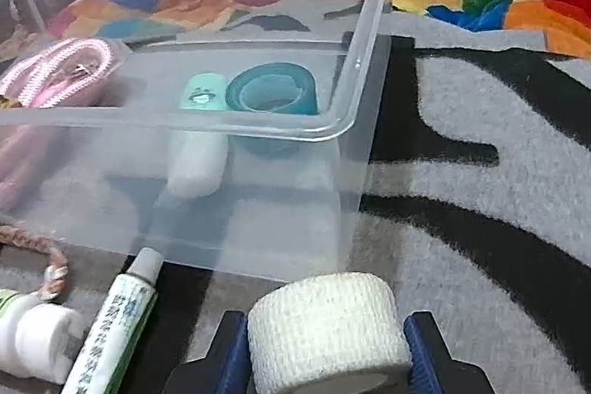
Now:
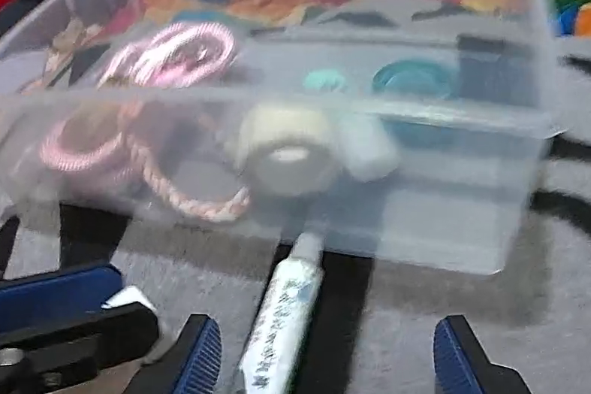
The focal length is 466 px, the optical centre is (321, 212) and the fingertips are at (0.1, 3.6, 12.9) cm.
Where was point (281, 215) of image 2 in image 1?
[132, 229]
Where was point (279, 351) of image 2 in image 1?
[100, 365]
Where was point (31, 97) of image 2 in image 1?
out of view
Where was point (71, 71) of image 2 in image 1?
out of view
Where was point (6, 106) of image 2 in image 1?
out of view
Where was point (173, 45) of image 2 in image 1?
[56, 61]
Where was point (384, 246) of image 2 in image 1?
[224, 259]
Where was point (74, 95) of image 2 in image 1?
out of view
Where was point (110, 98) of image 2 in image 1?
out of view
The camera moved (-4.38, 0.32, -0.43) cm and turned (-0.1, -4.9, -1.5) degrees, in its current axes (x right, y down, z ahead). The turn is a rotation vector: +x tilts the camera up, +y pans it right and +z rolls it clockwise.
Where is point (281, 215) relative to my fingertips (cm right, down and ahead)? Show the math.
Same point in image 1: (132, 229)
Lens distortion: too large to triangulate
Estimated depth ~ 16.0 cm
Right of the camera = (x - centre x) * depth / focal length = (281 - 321) * 16.0 / 466 = -1.4 cm
Down from the camera = (y - centre y) * depth / focal length = (215 - 212) * 16.0 / 466 = 0.1 cm
From the fingertips = (right, down, depth) - fingertips = (-1.4, 0.1, 16.0) - (0.1, 3.6, 12.9) = (-1.5, -3.5, 3.1) cm
Between the fingers? no
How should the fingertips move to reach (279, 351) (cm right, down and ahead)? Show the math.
Same point in image 1: (100, 365)
Lens distortion: too large to triangulate
Estimated depth ~ 13.5 cm
Right of the camera ~ -1.2 cm
Down from the camera ~ 4.2 cm
From the fingertips = (right, down, depth) - fingertips = (-1.2, 4.2, 13.5) - (0.1, 3.6, 12.9) = (-1.3, 0.6, 0.6) cm
Between the fingers? yes
